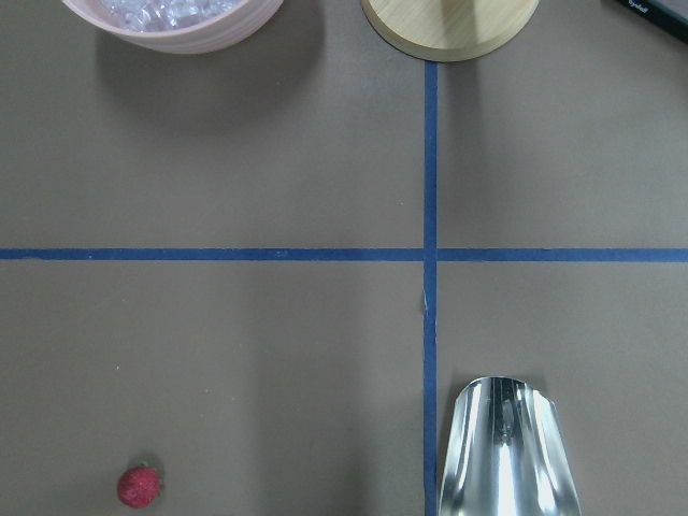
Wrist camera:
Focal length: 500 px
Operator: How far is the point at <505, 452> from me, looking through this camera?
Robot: About 360 millimetres.
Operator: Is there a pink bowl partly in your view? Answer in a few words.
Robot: Yes, there is.
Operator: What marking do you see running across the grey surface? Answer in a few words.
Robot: Crossing blue lines
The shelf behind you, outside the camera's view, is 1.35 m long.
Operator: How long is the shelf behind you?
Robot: The shelf behind me is 1.35 m long.
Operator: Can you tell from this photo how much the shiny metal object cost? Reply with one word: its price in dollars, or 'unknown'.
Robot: Unknown
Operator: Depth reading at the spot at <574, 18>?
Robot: About 394 millimetres.
